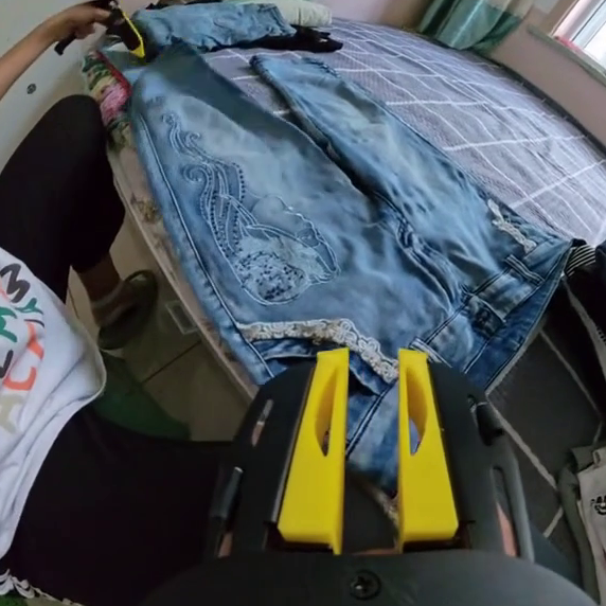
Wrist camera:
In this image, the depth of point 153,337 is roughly 80.1 centimetres.
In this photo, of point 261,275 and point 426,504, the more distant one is point 261,275.
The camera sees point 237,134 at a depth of 45.3 centimetres.
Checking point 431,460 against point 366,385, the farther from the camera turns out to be point 366,385.
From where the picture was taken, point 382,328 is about 28.1 centimetres away.
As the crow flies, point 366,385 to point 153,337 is 72.4 centimetres.
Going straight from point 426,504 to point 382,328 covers 23.6 centimetres.
